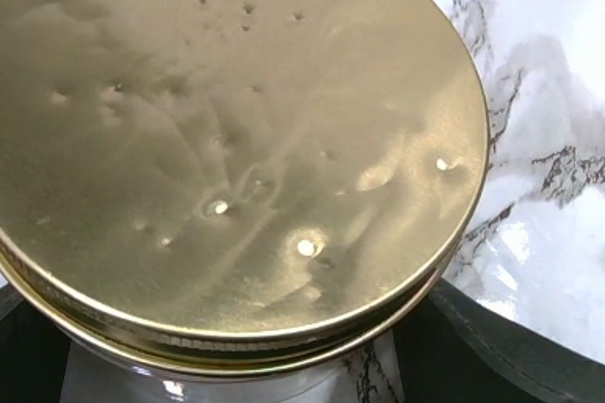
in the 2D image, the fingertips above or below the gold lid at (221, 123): Below.
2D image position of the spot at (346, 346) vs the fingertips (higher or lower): Lower.
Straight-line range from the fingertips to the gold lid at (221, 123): 0.066 m.
